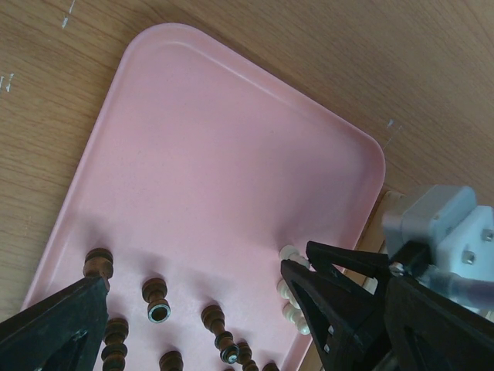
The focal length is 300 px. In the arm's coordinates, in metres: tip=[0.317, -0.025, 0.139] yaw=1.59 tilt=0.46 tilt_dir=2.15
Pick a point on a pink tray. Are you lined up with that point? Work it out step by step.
Pink tray: pixel (211, 168)
Where the gripper would land: (176, 204)
Offset right in the image ≈ 0.025 m
Offset up in the image ≈ 0.025 m
Image right, in the arm's axes = (cos(yaw), sin(yaw)) = (cos(1.59), sin(1.59)) = (-0.019, 1.000)
Image up, in the arm's axes = (-sin(yaw), cos(yaw)) = (-1.000, -0.019)
Move = offset right × image right + offset up × image up = 0.025 × (-0.019, 1.000) + 0.025 × (-1.000, -0.019) = (-0.025, 0.025) m
New position = tip + move = (0.317, -0.025) + (-0.025, 0.025) = (0.292, 0.000) m
Distance to move = √((-0.025)² + 0.025²) = 0.035 m
Lined up (within 0.02 m)? 0.035 ≥ 0.02, so no
